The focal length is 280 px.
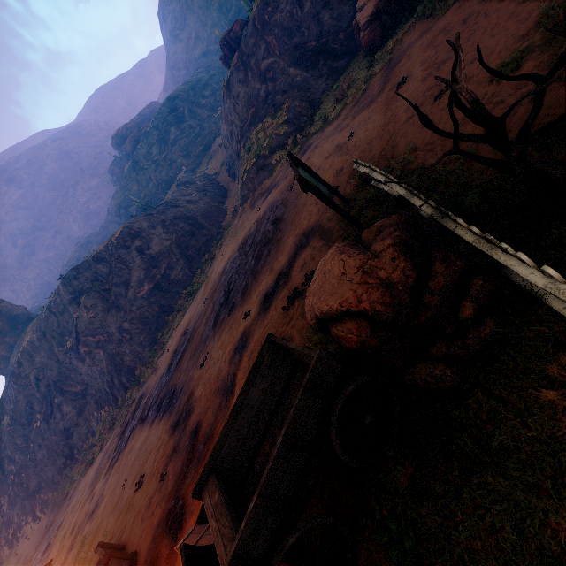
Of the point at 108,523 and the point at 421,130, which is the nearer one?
the point at 421,130

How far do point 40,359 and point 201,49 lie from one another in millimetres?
71689

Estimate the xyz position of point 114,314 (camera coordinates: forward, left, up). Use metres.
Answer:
(30.83, 18.35, -3.42)

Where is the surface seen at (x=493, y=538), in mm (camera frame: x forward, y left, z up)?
(2621, -1954, -2363)

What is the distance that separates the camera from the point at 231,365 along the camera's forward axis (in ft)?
31.8

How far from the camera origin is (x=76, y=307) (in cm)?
3497

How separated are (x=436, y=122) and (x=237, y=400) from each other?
25.7 feet

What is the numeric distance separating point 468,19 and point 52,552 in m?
36.5

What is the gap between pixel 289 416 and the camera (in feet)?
10.9

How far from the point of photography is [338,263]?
12.6ft

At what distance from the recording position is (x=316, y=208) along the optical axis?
36.0 ft

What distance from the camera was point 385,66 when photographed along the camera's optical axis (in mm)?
12750

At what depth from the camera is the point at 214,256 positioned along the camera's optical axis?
27.9 meters

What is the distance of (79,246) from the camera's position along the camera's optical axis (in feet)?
224

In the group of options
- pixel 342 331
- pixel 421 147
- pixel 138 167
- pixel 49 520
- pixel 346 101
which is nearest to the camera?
pixel 342 331

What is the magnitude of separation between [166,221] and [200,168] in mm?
20626

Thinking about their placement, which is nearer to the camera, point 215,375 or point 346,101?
point 215,375

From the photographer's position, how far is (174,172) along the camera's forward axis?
184 feet

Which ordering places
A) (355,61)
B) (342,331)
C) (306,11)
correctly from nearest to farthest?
1. (342,331)
2. (355,61)
3. (306,11)

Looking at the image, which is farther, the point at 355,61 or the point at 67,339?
the point at 67,339

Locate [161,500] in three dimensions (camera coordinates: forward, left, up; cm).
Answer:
(921, 396, -710)

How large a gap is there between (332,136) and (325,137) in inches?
50.2

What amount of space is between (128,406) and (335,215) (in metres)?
25.9
